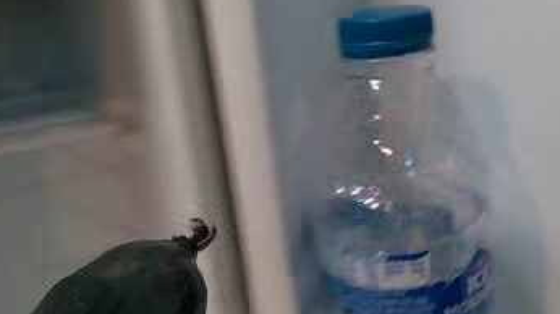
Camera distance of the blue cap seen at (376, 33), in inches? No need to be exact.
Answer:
It's about 7 inches away.
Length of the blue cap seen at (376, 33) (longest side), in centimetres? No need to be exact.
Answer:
I'd guess 3 centimetres.
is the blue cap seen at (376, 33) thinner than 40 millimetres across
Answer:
Yes
